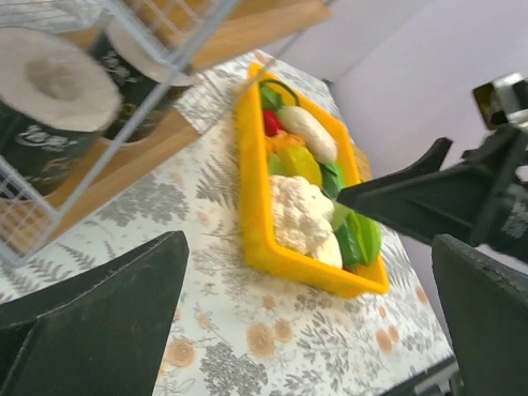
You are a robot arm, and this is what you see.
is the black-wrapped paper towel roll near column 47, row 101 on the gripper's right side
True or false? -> false
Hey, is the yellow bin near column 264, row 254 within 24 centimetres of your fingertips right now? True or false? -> false
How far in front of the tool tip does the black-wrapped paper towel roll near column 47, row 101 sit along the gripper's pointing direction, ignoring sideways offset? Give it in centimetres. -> Estimated 15.7 centimetres.
